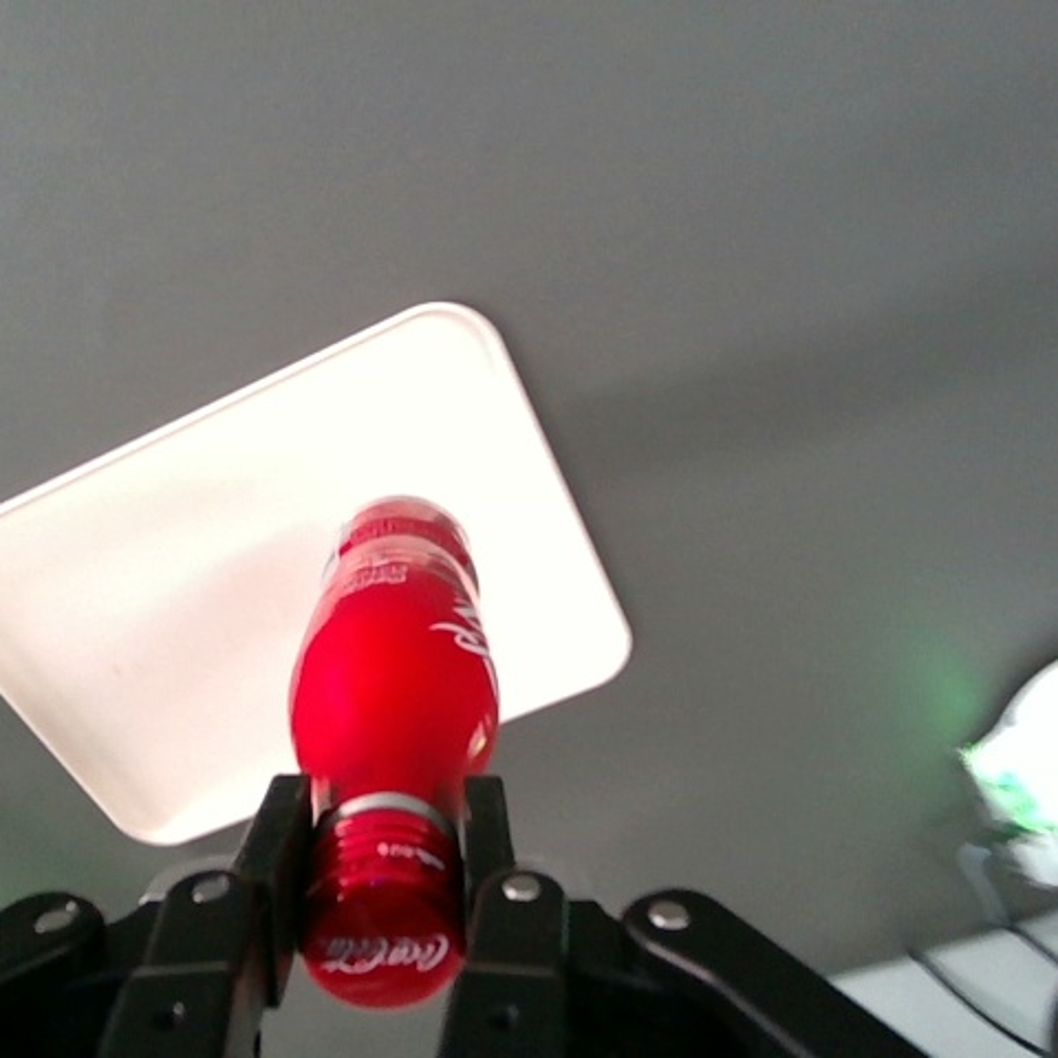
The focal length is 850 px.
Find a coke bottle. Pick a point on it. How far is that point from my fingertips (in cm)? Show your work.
Where the fingertips would meet: pixel (375, 822), depth ≈ 15.5 cm
Coke bottle: pixel (393, 702), depth ≈ 17.3 cm
Forward = object depth - fingertip depth = 17.3 - 15.5 = 1.8 cm
Right of the fingertips ≈ 0.3 cm
Down from the fingertips ≈ -1.8 cm
Total distance = √(forward² + right² + down²) = √(1.8² + 0.3² + (-1.8)²) = 2.6 cm
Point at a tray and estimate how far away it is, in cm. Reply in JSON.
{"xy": [188, 607], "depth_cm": 52.7}
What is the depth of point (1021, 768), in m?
0.557
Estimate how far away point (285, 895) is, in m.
0.126
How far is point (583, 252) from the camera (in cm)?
44.1
